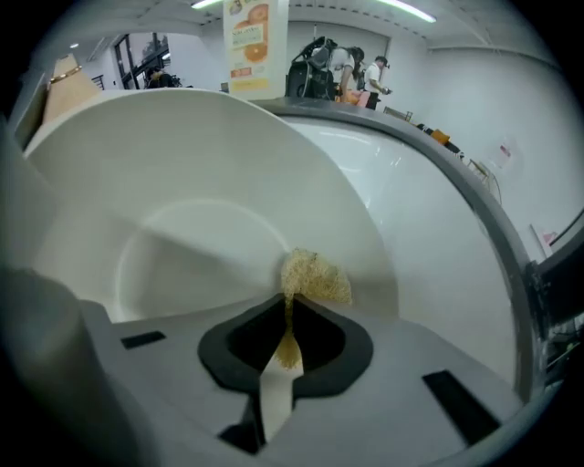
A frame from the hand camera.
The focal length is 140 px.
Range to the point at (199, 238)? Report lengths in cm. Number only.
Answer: 12.0
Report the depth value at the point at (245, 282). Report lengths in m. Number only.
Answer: 0.129
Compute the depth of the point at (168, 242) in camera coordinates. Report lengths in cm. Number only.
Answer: 10.6
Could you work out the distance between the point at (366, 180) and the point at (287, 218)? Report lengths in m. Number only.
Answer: 0.104
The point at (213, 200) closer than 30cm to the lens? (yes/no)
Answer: Yes.
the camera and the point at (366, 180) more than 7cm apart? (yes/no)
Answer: Yes.
